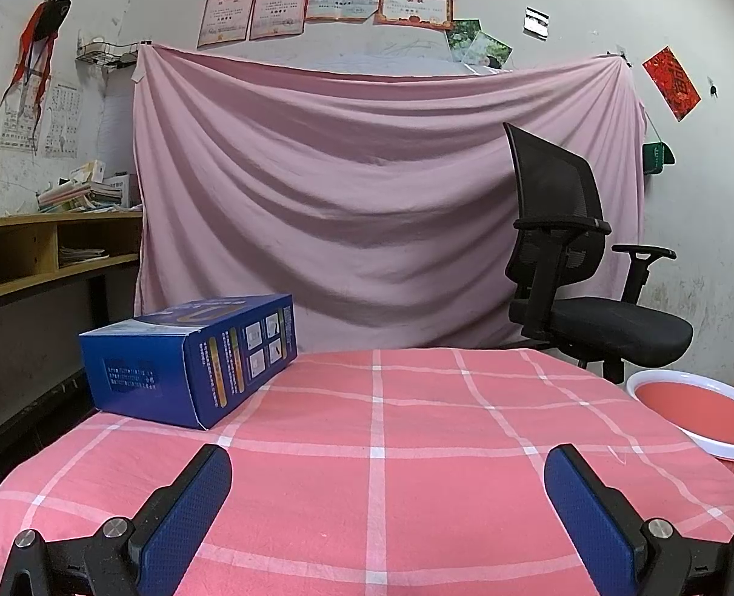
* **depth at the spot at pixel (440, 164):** 115.5 cm.
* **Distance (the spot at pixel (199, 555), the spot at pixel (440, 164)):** 121.0 cm.
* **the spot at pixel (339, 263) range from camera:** 116.5 cm.
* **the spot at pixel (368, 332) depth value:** 119.7 cm.
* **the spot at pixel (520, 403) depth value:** 33.7 cm.
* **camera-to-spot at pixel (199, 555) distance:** 13.2 cm.
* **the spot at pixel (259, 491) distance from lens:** 18.8 cm.
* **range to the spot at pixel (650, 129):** 109.7 cm.
